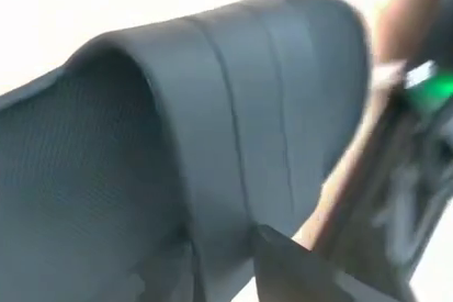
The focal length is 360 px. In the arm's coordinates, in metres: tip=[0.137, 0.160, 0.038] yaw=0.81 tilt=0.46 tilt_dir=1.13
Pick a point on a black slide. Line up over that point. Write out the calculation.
Black slide: pixel (48, 185)
Where the gripper would land: (228, 235)
Gap right in the image ≈ -0.047 m
Gap up in the image ≈ 0.012 m
Image right, in the arm's axes = (cos(yaw), sin(yaw)) = (cos(0.81), sin(0.81)) = (0.689, 0.724)
Image up, in the arm's axes = (-sin(yaw), cos(yaw)) = (-0.724, 0.689)
Move = gap right · image right + gap up · image up = -0.047 · (0.689, 0.724) + 0.012 · (-0.724, 0.689) = (-0.041, -0.026) m
Goal = tip + move = (0.137, 0.160) + (-0.041, -0.026) = (0.096, 0.134) m
Distance to move = √((-0.041)² + (-0.026)²) = 0.049 m
Lined up before the move (within 0.02 m)? 0.049 ≥ 0.02, so no
